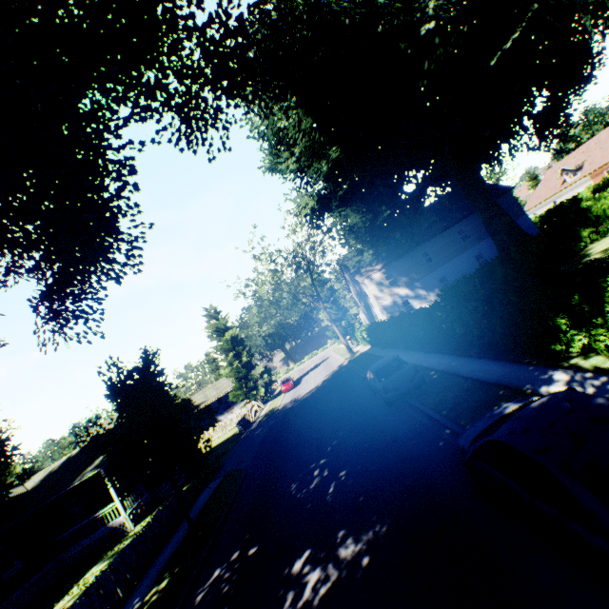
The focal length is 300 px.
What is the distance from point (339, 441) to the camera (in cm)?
1295

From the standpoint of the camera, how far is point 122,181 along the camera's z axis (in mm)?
14195

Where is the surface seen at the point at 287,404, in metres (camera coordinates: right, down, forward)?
(-1.66, 9.98, 30.28)

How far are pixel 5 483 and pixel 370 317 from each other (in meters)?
37.8

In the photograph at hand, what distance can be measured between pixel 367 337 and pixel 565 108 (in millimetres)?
24977

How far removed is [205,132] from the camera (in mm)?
12812

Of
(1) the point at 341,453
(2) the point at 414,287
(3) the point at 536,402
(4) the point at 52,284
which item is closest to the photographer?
(3) the point at 536,402

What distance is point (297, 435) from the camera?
17641 millimetres

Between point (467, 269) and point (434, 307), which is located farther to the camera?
point (467, 269)

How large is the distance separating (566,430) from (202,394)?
164 ft

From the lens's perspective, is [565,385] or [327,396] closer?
[565,385]

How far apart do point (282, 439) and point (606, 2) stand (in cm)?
2820

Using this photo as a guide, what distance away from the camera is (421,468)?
7.82 metres

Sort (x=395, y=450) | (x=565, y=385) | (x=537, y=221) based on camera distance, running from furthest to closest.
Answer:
(x=537, y=221), (x=395, y=450), (x=565, y=385)

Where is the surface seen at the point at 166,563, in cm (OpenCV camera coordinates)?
(-505, 953, 1119)

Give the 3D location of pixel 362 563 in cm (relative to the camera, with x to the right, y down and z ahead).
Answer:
(114, 512, 601)

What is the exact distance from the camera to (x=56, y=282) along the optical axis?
53.3 feet

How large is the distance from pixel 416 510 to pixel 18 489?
30.8 meters

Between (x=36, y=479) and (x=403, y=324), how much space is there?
30.4 m

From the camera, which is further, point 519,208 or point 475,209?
point 519,208

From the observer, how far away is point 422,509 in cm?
643

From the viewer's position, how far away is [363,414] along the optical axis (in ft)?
47.3

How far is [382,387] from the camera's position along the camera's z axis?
12.7 metres
